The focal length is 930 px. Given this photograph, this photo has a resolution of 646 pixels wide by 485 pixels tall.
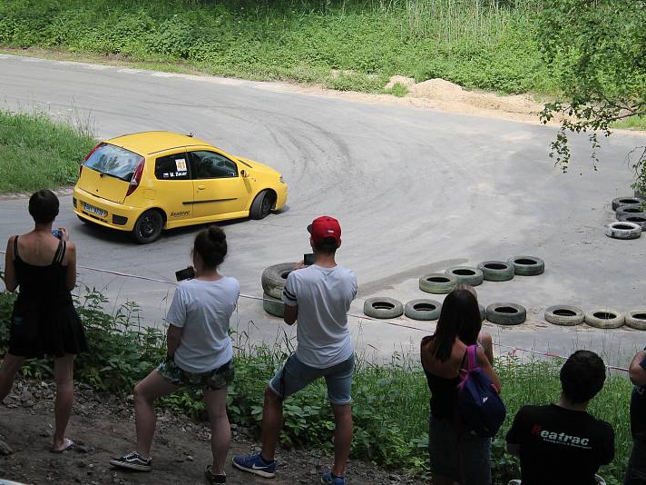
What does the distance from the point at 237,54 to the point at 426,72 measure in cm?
696

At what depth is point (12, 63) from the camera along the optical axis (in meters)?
32.4

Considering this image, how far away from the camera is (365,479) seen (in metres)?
7.24

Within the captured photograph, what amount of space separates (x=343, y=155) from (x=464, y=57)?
9.99 meters

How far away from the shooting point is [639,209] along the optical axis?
1921 cm

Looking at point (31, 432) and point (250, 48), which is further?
point (250, 48)

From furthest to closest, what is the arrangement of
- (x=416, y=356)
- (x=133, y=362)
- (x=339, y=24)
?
(x=339, y=24), (x=416, y=356), (x=133, y=362)

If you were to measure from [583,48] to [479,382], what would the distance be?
8.81 meters

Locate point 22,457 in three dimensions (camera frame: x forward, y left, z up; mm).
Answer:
(6388, 2081, -1485)

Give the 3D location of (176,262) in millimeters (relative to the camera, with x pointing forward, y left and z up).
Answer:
(16020, 2538, -354)

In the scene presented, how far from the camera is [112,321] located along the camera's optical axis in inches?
338

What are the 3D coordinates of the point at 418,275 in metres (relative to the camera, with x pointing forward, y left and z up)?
(16.32, -1.68, -0.58)

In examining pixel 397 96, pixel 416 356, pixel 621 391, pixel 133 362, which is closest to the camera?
pixel 133 362

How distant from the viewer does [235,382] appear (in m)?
7.98

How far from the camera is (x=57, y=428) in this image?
651 cm

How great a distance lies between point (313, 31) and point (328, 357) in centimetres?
2958

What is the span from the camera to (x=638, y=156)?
23.7m

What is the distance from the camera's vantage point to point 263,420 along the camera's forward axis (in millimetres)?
6636

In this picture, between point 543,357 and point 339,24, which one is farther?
point 339,24

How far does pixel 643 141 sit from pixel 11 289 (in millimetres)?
21471

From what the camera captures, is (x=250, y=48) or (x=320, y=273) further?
(x=250, y=48)

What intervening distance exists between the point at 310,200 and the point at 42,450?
1404 centimetres

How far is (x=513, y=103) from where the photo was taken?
1117 inches
